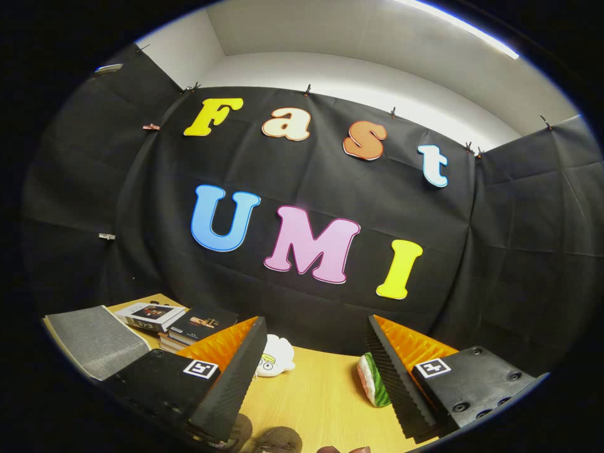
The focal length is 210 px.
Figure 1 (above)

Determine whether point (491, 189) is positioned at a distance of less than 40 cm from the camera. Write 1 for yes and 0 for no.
0
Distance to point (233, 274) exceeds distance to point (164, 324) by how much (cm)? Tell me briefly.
Point (233, 274) sits 41.6 cm further back.
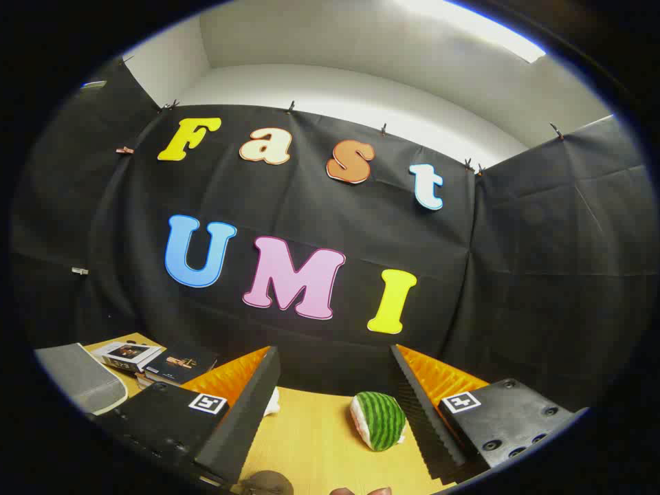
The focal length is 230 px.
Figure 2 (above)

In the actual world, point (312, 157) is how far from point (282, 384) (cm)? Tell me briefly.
Approximately 115.4 cm.
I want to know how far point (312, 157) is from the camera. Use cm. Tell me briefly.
The depth is 97.5 cm.
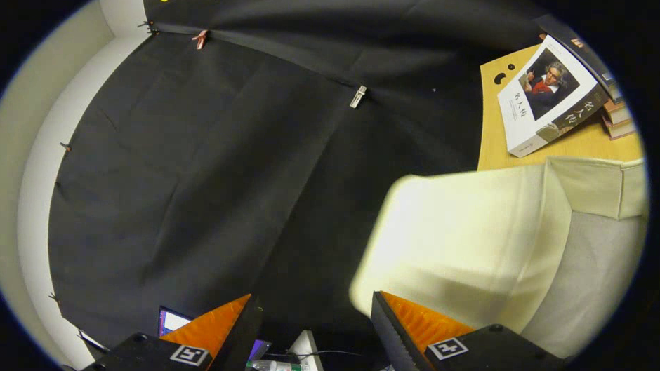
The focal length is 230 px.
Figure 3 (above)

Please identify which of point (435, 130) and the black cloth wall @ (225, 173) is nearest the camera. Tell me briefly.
I'd say the black cloth wall @ (225, 173).
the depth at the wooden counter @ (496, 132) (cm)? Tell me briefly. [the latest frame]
41.4 cm from the camera.
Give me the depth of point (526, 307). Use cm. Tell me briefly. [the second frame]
Looks like 60.9 cm.
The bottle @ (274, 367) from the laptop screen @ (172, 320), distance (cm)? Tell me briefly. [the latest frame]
Around 34.3 cm, point to point.
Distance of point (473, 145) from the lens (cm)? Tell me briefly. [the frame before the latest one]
Close to 131.4 cm.
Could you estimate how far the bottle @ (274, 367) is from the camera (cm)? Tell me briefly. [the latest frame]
Maybe 45.7 cm.
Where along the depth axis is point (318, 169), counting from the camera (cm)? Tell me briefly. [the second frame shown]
Roughly 96.9 cm.
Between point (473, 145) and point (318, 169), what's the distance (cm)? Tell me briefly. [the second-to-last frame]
roughly 130.3 cm
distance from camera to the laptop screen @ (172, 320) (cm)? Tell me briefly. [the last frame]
Estimated at 42.6 cm.
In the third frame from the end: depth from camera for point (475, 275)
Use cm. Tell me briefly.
It's roughly 73.5 cm from the lens.
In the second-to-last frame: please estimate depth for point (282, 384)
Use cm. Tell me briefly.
That's 76.2 cm.
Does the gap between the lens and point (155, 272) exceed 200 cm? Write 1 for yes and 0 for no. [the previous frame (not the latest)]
0
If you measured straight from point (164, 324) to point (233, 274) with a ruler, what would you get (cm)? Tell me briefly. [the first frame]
Roughly 43.9 cm.
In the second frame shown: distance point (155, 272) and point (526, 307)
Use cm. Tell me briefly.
Estimated: 155.6 cm.
